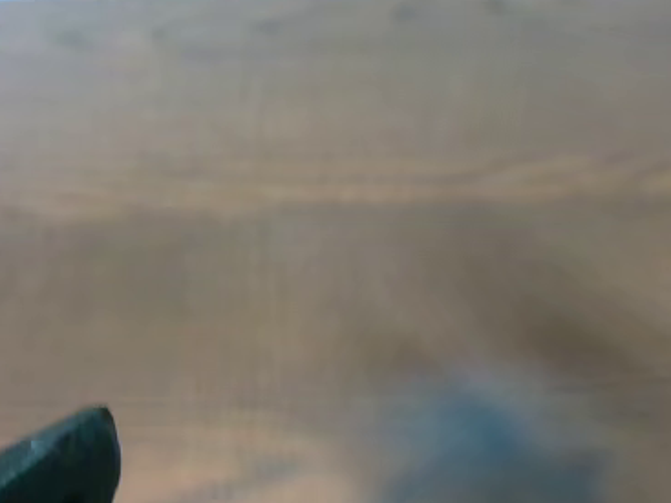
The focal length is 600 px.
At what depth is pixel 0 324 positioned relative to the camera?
15.47 inches

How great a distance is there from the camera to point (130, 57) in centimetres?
57.4

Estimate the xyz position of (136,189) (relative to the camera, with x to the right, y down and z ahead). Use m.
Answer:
(-0.145, -0.046, 0.458)

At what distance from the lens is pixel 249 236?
0.412 m

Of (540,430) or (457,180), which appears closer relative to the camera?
(540,430)

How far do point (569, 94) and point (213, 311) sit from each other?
0.326 meters

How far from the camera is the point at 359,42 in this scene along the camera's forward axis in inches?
21.60

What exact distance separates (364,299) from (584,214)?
0.524 feet

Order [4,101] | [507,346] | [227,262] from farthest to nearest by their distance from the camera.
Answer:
[4,101] > [227,262] > [507,346]

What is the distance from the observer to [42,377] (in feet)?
1.194

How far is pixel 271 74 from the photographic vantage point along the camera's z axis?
53.2cm

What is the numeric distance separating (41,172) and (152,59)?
15.5 centimetres

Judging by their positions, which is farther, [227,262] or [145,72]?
[145,72]

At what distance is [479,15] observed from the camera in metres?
0.556

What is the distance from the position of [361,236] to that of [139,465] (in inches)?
7.29

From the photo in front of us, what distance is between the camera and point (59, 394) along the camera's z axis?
35.5 cm

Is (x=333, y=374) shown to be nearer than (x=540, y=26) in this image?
Yes

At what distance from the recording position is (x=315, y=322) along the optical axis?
0.362 meters

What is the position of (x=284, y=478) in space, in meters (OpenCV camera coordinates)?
(-0.025, 0.114, 0.305)

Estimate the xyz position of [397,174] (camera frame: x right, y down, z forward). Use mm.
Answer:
(47, -56, 432)

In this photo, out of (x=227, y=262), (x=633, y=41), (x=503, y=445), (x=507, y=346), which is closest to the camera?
(x=503, y=445)

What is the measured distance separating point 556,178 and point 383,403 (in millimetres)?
208

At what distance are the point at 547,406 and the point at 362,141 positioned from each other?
0.804 feet
